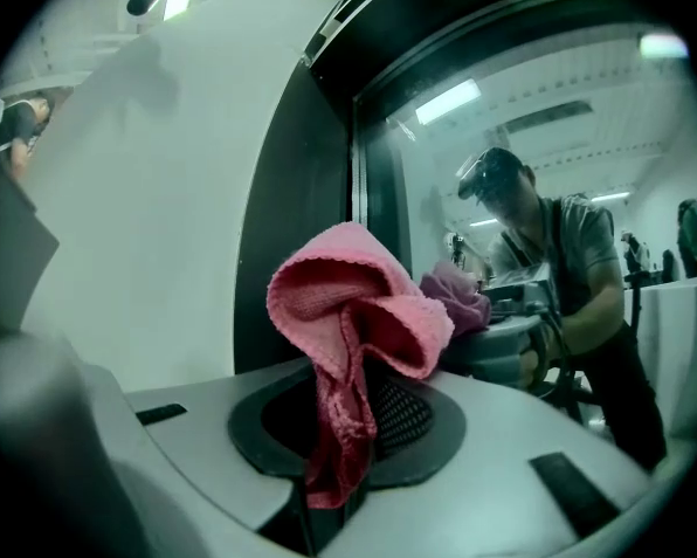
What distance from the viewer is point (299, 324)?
8.8 centimetres

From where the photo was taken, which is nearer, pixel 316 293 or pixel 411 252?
pixel 316 293

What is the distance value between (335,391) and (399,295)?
0.188 ft

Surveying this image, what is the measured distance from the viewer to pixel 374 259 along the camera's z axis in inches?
3.09

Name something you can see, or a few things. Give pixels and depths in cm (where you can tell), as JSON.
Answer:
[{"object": "window glass", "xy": [530, 101]}, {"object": "pink cloth", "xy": [352, 311], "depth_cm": 9.0}]

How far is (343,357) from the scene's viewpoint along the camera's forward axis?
0.085 m

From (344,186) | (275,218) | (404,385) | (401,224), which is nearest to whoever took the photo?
(404,385)

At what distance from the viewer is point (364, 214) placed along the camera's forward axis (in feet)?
0.602

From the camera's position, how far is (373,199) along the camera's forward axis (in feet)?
0.647

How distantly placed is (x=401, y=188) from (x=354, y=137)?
0.349 feet

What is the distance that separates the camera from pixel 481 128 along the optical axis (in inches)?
57.92

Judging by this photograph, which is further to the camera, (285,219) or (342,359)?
(285,219)

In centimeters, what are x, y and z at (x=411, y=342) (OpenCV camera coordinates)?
(2.8, 2.9, 7.5)

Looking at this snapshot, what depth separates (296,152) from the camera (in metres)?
0.146

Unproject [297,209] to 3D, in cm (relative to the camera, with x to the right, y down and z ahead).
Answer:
(-4.4, -6.0, 14.4)

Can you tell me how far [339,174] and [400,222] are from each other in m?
0.109

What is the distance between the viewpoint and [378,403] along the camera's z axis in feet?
0.284
